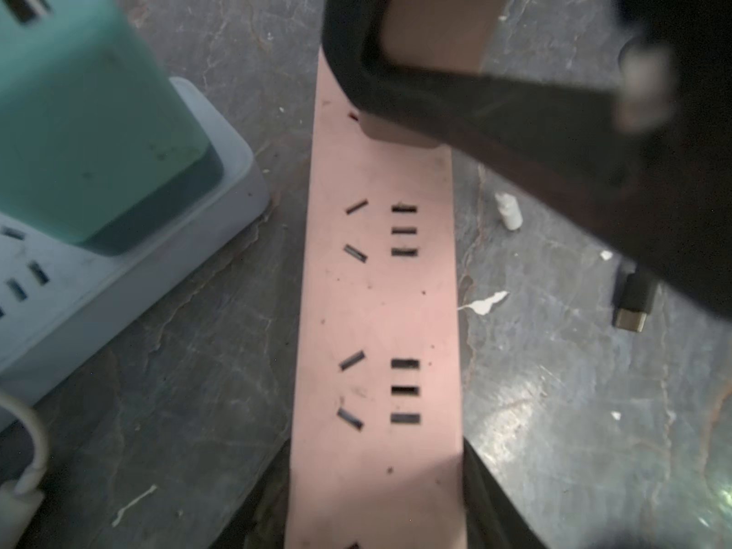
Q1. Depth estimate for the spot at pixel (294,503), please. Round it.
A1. Approximately 8 cm

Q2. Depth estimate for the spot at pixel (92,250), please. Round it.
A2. Approximately 8 cm

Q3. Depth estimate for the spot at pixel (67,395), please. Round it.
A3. Approximately 11 cm

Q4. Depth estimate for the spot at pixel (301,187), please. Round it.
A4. Approximately 13 cm

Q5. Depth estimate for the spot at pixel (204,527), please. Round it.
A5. Approximately 10 cm

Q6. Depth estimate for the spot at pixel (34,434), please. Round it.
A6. Approximately 9 cm

